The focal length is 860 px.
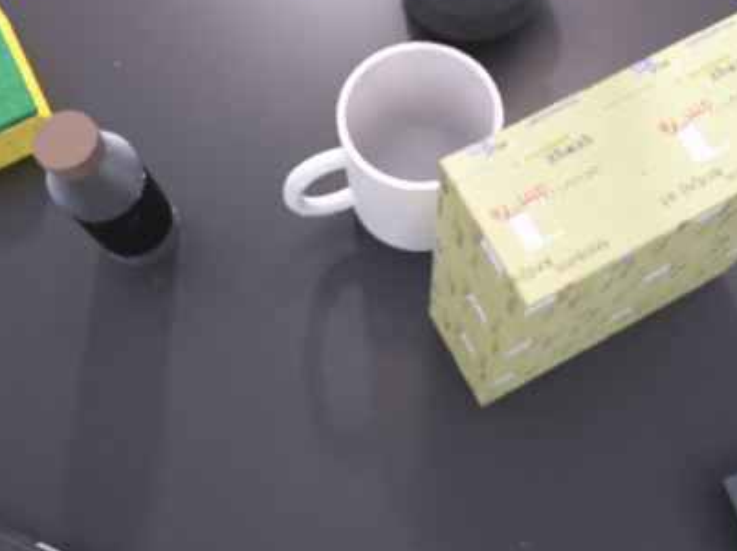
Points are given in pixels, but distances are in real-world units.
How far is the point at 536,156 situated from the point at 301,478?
249mm

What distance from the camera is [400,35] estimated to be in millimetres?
543

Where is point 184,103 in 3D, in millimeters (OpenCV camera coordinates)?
(-115, -109, 536)

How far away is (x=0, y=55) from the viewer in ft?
1.663

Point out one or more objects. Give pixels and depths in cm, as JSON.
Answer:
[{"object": "box", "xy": [648, 183], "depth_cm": 28.3}, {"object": "bottle", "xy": [105, 187], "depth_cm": 41.8}]

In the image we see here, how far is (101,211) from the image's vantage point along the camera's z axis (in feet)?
1.402

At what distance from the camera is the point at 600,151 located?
0.943ft

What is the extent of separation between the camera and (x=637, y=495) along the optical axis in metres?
0.455

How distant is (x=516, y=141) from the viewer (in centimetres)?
29.0

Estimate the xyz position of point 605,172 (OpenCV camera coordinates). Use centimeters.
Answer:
(8.0, -3.5, 28.5)

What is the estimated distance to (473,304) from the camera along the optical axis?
1.165ft

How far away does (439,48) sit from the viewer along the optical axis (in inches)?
17.06
